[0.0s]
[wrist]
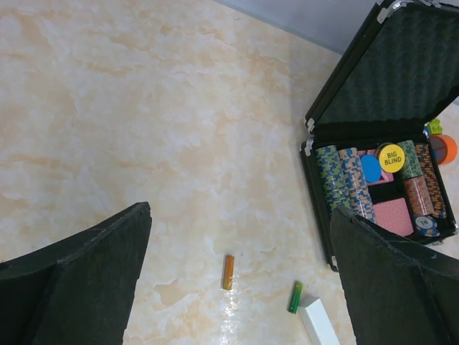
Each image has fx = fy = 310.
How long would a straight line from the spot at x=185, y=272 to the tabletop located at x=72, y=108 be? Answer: 25.1cm
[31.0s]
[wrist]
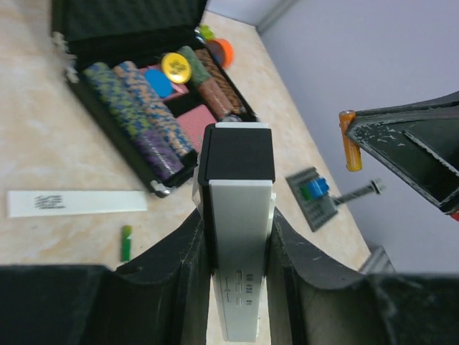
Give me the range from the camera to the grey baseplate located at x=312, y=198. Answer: 65.3cm
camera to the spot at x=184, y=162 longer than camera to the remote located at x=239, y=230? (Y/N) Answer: Y
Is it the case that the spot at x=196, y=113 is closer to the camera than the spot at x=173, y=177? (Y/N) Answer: N
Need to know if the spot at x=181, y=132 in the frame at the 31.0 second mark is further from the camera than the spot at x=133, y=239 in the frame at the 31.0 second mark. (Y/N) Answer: Y
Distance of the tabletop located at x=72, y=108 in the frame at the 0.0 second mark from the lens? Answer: 39.2cm
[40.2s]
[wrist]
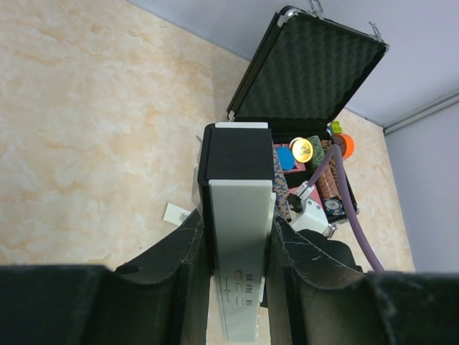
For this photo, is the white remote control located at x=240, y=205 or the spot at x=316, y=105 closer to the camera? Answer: the white remote control located at x=240, y=205
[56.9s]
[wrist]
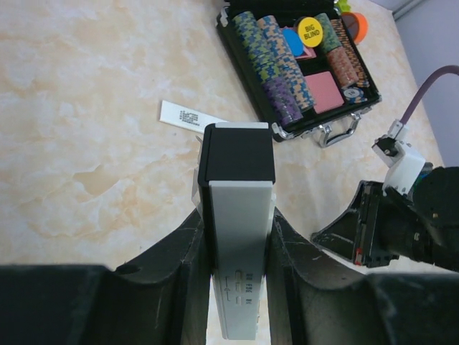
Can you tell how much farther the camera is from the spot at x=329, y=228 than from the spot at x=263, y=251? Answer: 30.6cm
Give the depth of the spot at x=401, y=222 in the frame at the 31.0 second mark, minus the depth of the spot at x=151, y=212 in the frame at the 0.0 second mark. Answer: 39.5cm
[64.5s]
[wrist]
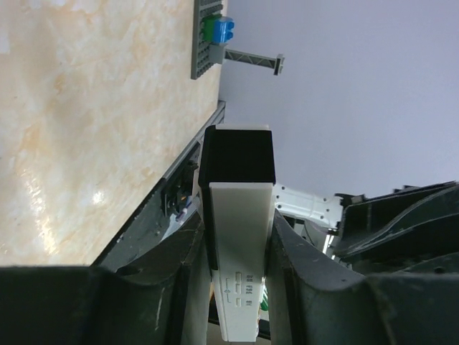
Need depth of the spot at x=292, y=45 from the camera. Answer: 72.8cm
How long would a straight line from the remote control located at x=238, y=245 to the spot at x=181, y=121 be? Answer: 46.2cm
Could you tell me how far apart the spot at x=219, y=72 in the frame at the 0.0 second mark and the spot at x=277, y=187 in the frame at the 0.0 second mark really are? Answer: 20.2cm
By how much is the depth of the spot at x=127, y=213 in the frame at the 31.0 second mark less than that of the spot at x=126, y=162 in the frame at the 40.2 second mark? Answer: 6.7cm
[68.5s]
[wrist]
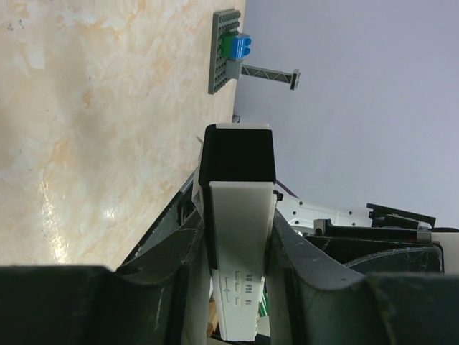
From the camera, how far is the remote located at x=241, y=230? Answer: 10.5cm
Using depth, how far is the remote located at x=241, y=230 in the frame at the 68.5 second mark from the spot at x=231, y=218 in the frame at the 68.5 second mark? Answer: 0.7cm
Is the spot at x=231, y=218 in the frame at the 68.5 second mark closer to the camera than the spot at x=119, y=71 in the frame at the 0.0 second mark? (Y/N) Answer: Y
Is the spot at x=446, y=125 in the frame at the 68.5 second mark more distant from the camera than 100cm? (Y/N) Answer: N
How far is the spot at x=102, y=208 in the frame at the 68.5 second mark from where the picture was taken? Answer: 30.5cm
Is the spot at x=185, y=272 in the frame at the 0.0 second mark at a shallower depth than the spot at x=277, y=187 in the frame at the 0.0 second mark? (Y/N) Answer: Y
